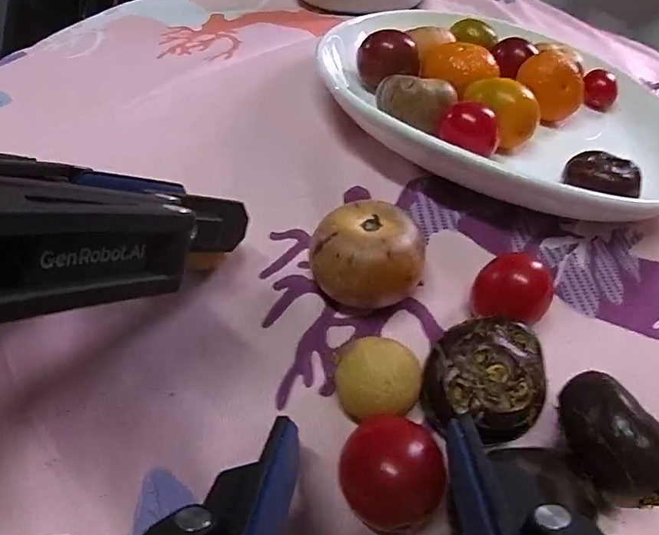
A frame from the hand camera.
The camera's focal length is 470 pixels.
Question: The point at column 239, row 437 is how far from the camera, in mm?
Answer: 138 mm

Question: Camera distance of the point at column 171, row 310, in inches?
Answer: 6.7 in

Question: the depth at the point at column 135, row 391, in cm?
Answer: 14.7 cm

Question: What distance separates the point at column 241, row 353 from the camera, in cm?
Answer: 15.9 cm

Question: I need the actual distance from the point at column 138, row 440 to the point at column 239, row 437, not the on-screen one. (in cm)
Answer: 3.4 cm

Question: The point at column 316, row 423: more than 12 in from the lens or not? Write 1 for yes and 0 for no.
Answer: 0

